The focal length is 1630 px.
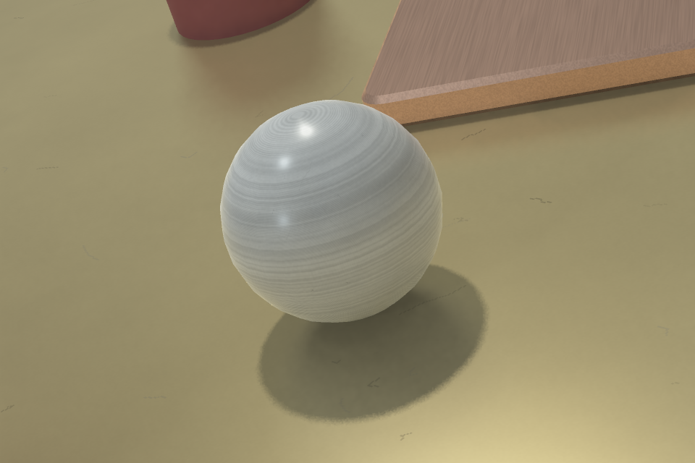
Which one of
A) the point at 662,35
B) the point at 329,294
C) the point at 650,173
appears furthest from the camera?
the point at 662,35

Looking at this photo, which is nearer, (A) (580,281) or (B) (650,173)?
(A) (580,281)

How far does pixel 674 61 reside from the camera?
481 millimetres

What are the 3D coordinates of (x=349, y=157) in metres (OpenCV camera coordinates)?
(0.000, -0.018, 0.391)

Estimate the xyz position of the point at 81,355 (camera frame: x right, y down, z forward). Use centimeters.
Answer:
(-7.3, 3.4, 44.9)

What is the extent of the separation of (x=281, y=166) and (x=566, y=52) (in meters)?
0.14

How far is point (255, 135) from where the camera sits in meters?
0.41

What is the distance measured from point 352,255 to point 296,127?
0.114ft

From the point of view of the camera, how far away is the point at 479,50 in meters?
0.52

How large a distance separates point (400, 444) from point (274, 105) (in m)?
0.21

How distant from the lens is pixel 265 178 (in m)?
0.39

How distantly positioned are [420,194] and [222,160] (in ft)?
0.48

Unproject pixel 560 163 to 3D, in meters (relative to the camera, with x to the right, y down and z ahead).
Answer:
(0.061, -0.019, 0.463)

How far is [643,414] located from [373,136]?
0.10m

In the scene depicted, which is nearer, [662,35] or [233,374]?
[233,374]

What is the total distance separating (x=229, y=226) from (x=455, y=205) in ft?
0.27

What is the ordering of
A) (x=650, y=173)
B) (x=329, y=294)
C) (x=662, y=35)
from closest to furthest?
(x=329, y=294) < (x=650, y=173) < (x=662, y=35)

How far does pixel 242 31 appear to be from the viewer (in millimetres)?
622

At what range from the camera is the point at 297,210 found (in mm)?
389

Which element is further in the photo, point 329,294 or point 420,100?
point 420,100

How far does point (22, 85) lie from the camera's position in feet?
2.12

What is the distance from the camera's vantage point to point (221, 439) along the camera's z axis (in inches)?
15.54

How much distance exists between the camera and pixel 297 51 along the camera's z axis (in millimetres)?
591
